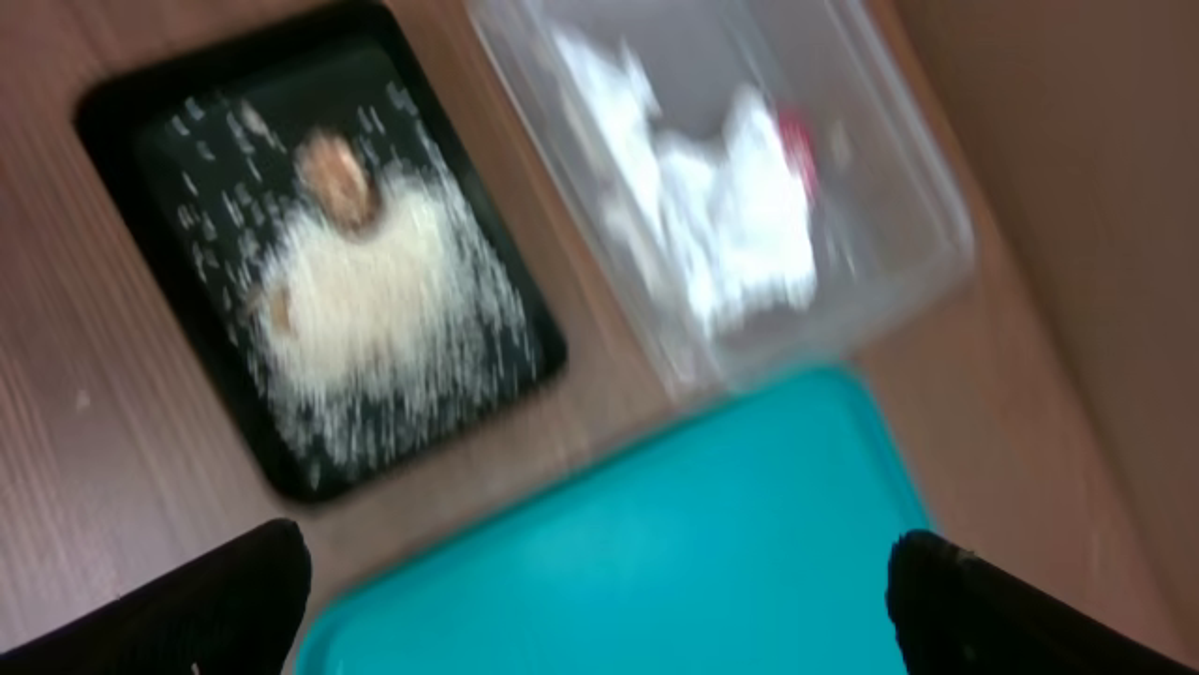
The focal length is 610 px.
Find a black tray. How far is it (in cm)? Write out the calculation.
Pixel: (323, 72)
Edges: (220, 45), (431, 443)
Size in the image = √((431 − 220)² + (443 − 45)²) = 450 px
True size ≈ 27.1 cm
Distance from the camera = focal length × true size / size in the image = 610 × 27.1 / 450 = 36.7 cm
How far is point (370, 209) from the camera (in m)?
0.377
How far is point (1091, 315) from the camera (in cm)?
45.5
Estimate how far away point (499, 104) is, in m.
0.418
